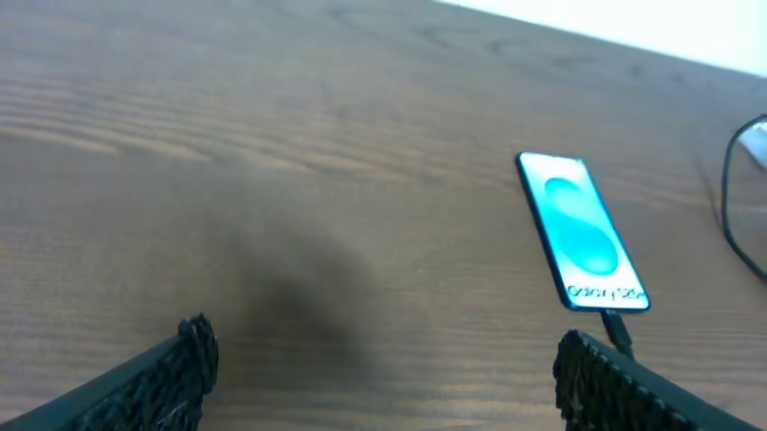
What depth would a depth sensor at the camera report for the phone near (595, 274)?
300 mm or so.

Could you work out how far sideways the hand has to go to line up with the phone near (595, 274)?
Should be 162 mm right.

